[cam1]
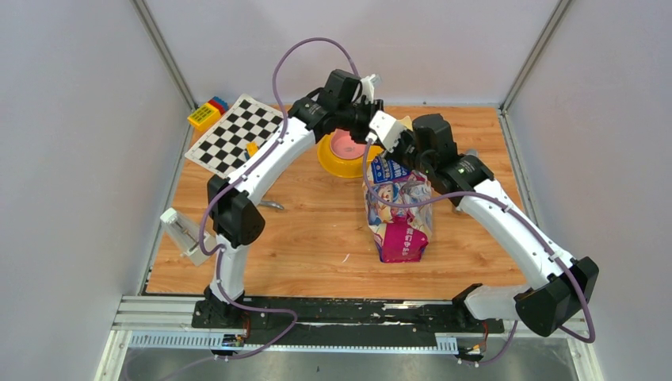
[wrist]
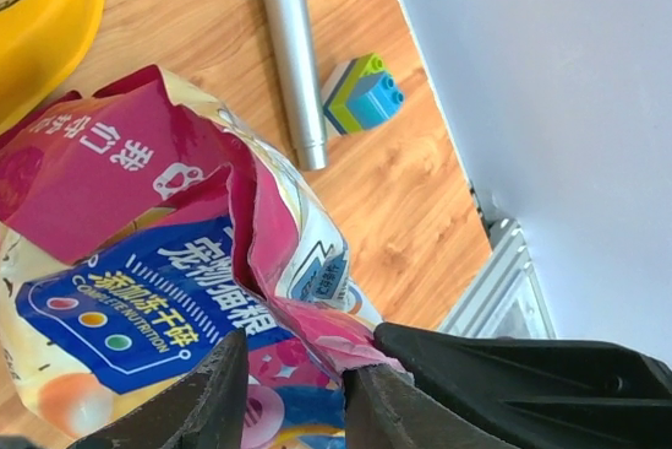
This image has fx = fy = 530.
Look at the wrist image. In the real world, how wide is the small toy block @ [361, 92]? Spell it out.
six centimetres
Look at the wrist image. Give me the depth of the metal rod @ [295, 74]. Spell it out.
forty-four centimetres
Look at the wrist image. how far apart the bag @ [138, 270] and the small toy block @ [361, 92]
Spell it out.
twenty-nine centimetres
